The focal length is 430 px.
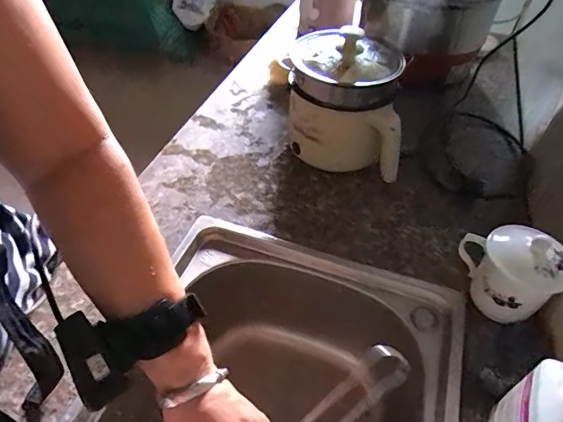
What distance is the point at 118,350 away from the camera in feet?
1.06

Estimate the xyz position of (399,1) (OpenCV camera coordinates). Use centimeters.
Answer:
(21.4, -37.9, 77.7)

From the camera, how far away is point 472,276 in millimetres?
552

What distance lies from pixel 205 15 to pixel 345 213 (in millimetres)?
2005

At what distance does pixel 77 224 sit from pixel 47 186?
1.31 inches

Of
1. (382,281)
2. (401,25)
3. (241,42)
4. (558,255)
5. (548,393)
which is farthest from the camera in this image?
(241,42)

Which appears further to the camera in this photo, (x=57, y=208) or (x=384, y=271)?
(x=384, y=271)

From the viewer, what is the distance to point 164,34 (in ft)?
7.64

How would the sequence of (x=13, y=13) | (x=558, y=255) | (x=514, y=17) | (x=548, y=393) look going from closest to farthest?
(x=13, y=13) < (x=548, y=393) < (x=558, y=255) < (x=514, y=17)

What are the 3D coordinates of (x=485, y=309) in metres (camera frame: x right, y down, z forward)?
(0.250, 0.121, 0.529)

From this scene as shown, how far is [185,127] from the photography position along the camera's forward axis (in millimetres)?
803

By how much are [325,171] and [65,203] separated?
1.499 ft

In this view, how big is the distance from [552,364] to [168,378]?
0.32 m

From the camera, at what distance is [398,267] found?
582 millimetres

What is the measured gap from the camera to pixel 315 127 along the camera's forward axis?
0.65 meters

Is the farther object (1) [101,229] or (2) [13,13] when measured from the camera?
(1) [101,229]

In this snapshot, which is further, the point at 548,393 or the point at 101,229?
the point at 548,393

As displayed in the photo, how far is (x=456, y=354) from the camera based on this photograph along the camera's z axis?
20.02 inches

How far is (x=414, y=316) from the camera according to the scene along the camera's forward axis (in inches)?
21.22

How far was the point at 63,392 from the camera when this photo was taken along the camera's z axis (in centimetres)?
45.4

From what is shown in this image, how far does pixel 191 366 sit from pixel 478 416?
319mm

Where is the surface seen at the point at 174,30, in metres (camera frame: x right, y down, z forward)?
(-0.582, -0.978, 2.332)

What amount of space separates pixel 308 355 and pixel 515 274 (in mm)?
339
